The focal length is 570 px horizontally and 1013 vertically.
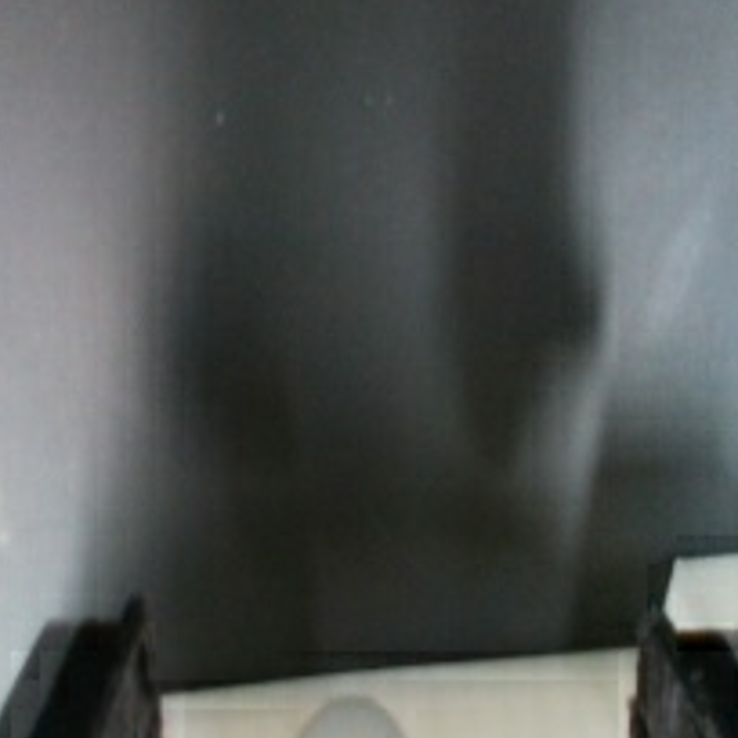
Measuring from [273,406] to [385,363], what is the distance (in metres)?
0.018

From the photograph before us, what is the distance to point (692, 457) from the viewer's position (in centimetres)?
9.8

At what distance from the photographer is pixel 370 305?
0.083 meters

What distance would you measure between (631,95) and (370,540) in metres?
0.056

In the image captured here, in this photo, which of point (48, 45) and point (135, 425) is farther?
point (135, 425)

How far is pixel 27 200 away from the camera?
0.073 m

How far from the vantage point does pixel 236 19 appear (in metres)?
0.067

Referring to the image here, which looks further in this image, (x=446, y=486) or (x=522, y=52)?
(x=446, y=486)

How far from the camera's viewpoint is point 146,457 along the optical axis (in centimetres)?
9.0

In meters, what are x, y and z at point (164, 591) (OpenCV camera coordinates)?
(-0.036, 0.022, 0.102)

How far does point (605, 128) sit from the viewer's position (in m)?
0.075

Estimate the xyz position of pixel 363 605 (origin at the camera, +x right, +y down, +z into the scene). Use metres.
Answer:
(-0.001, 0.025, 0.106)

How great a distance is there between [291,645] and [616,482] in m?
0.061

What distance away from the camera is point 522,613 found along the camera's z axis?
11.0 cm

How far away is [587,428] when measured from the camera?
0.309 feet

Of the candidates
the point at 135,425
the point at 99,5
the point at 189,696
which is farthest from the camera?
the point at 189,696

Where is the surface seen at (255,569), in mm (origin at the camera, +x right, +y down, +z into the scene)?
(-20, 20, 101)

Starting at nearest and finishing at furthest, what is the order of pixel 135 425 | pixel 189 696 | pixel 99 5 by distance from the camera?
pixel 99 5 → pixel 135 425 → pixel 189 696

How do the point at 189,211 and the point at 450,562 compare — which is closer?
the point at 189,211

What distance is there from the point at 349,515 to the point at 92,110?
0.052m

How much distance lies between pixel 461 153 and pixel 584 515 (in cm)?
4.8

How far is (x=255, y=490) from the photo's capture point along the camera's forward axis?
9.4 centimetres

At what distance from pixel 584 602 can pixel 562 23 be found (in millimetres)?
65
